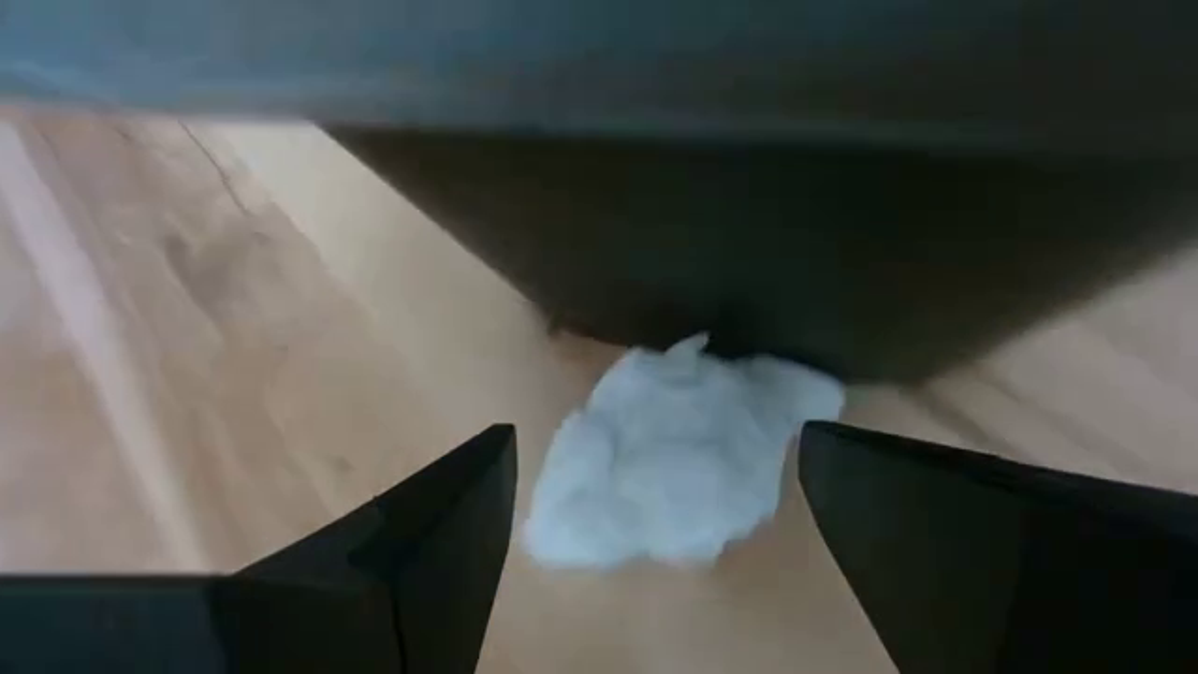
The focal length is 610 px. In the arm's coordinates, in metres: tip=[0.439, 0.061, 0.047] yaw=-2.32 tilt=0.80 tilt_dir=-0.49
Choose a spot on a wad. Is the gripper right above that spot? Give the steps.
Wad: at (678, 465)
Where the gripper would land: (679, 471)
Gap right in the image ~ 0.000 m
Gap up in the image ~ 0.001 m
Image right, in the arm's axes = (cos(yaw), sin(yaw)) = (cos(-2.32), sin(-2.32)) = (-0.681, -0.732)
Image up, in the arm's axes = (-sin(yaw), cos(yaw)) = (0.732, -0.681)
Move = gap right * image right + gap up * image up = 0.000 * (-0.681, -0.732) + 0.001 * (0.732, -0.681) = (0.001, -0.001) m
New position = tip + move = (0.439, 0.061) + (0.001, -0.001) = (0.440, 0.060) m
Distance to move = sqrt(0.001**2 + (-0.001)**2) = 0.001 m
Lined up (within 0.02 m)? 0.001 < 0.02, so yes
